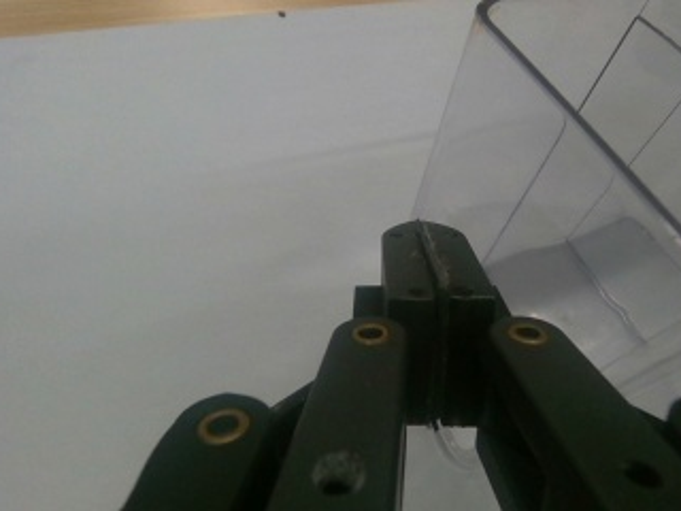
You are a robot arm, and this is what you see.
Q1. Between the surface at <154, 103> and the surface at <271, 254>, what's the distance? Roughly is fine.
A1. 10 cm

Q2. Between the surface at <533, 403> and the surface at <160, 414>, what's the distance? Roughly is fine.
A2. 11 cm

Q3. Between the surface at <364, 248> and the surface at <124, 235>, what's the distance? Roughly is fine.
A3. 8 cm

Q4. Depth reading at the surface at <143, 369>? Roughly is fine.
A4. 14 cm

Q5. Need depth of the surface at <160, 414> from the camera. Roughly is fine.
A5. 13 cm

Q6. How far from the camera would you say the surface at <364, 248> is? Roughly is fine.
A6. 17 cm

